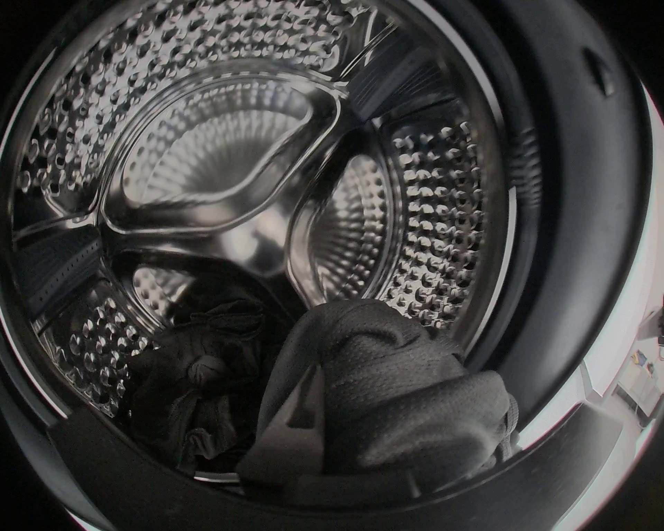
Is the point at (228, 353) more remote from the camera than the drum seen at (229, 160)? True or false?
True.
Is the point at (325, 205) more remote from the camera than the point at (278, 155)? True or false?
True.
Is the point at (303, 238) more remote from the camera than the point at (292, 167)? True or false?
True.
